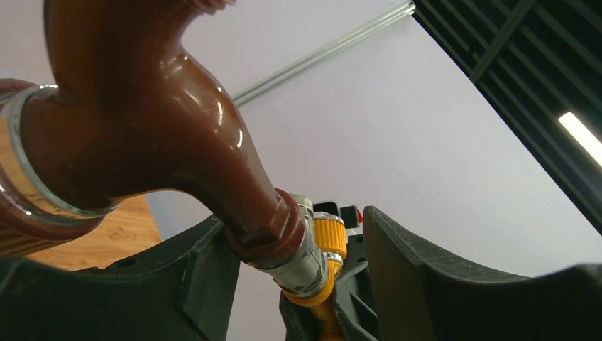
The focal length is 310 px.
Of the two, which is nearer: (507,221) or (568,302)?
(568,302)

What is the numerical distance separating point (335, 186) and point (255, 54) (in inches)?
18.00

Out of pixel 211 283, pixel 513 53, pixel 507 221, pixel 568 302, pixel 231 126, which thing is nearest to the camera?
pixel 568 302

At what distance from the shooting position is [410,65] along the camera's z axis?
0.872 m

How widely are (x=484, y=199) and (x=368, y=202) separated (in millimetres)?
285

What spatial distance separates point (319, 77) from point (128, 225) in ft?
2.050

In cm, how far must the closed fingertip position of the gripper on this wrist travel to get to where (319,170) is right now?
68.7

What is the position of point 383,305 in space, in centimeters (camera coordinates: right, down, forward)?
(2.6, 4.4, 10.2)

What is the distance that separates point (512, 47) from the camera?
1.958 m

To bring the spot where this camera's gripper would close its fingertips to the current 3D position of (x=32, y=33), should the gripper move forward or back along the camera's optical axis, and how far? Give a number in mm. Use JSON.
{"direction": "forward", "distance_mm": 346}

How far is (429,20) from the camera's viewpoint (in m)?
2.491

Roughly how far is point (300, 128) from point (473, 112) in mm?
470

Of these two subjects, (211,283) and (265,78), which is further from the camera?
(265,78)

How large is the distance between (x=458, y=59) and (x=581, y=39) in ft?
2.678

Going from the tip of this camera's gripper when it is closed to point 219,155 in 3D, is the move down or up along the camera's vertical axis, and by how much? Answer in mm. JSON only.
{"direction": "up", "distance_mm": 22}

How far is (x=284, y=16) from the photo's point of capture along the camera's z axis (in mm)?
918

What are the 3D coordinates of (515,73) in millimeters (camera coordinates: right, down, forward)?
(1392, -667, 2019)

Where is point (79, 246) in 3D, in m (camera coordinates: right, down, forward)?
(-0.368, 0.117, 0.489)

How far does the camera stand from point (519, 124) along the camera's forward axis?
2.195 metres

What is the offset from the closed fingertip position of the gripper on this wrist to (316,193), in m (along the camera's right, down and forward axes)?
(0.029, 0.035, 0.670)

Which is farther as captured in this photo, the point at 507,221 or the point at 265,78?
the point at 265,78

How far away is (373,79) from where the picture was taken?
2.873ft

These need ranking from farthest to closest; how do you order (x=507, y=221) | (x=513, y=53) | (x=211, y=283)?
(x=513, y=53) → (x=507, y=221) → (x=211, y=283)

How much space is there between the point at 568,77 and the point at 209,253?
230.3cm

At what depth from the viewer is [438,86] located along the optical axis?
84.8 centimetres

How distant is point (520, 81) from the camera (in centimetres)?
200.6

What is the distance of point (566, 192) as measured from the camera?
211.1 cm
